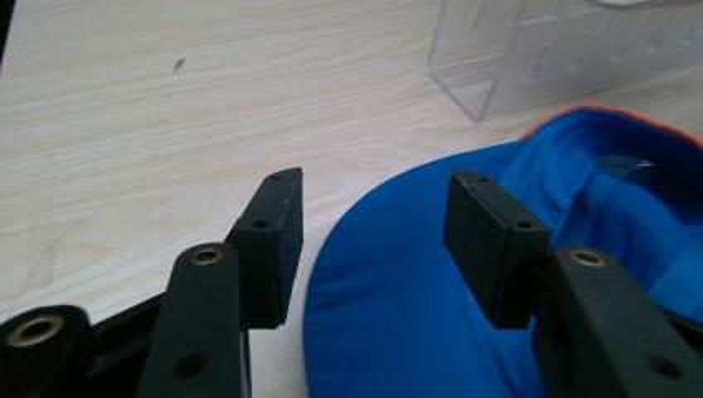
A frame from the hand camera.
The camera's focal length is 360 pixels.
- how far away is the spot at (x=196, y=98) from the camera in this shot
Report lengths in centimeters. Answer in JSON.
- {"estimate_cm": 23.8}
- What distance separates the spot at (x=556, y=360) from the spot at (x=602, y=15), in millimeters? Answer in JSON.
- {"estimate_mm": 221}
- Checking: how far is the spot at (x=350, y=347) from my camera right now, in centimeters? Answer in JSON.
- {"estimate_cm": 13.6}
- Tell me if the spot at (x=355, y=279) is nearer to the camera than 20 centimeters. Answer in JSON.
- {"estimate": true}
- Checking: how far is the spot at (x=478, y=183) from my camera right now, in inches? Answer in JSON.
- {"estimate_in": 3.8}
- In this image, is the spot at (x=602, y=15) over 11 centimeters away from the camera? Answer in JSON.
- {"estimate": true}
